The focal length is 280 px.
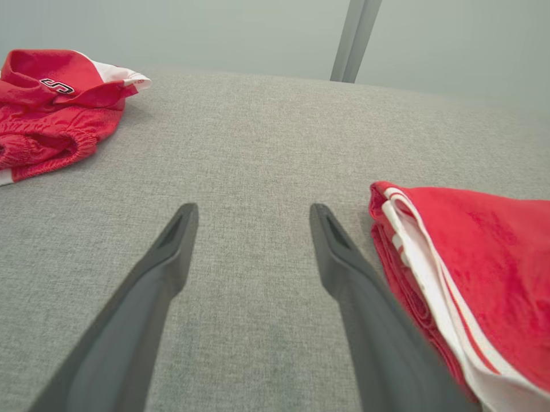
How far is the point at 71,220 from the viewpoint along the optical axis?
166 millimetres

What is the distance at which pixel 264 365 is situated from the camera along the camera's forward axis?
0.137m

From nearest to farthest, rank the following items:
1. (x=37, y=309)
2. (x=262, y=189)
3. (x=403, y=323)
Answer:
(x=403, y=323) < (x=37, y=309) < (x=262, y=189)

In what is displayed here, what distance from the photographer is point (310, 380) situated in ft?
0.450

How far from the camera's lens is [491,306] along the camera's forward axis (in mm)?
148

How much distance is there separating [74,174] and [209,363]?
0.538ft

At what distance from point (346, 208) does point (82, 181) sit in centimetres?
19.2

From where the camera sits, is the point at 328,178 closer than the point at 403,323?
No

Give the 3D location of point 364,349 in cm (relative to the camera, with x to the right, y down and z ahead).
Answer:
(2.1, 3.5, 7.0)

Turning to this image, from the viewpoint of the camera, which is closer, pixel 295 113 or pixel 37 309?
pixel 37 309

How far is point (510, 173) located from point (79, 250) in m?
0.352

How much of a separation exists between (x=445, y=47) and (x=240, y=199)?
28.18 inches

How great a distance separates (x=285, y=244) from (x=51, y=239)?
14.4cm

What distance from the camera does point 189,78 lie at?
0.328 metres

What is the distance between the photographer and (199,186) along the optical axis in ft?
0.660

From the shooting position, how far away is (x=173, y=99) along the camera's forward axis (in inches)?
11.19

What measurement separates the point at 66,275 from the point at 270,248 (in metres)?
0.119

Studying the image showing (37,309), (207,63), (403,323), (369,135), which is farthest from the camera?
(207,63)

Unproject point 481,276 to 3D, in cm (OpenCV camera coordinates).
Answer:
(10.9, 3.7, 15.8)

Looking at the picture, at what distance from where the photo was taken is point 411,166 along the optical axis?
253 mm

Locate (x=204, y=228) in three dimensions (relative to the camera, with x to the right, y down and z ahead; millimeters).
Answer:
(-45, 14, 179)

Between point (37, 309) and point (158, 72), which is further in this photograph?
point (158, 72)

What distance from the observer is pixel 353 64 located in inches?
27.46
